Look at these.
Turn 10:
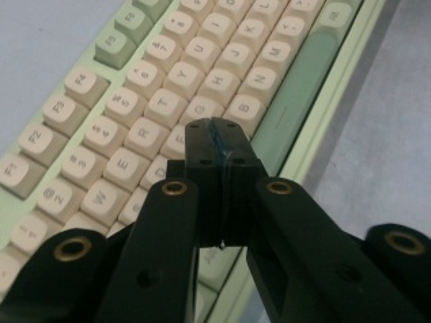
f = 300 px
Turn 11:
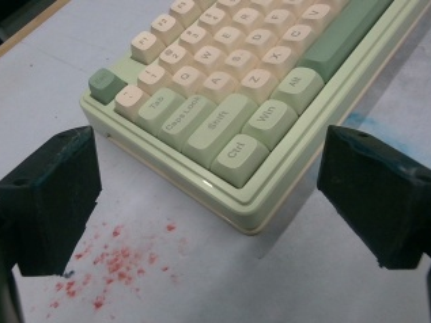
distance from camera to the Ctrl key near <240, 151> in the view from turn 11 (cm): 13
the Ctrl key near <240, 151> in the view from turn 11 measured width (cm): 2
